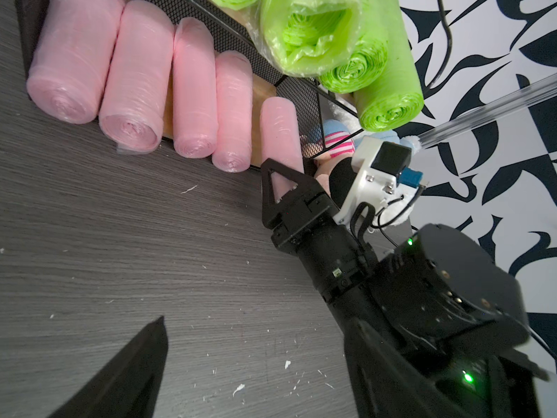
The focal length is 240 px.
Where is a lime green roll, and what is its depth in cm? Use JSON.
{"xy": [309, 30], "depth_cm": 16.3}
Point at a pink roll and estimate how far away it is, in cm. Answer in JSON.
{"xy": [194, 90], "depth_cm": 24.7}
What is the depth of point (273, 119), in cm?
29.6
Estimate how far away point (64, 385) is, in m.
0.174
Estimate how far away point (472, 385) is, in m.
0.152
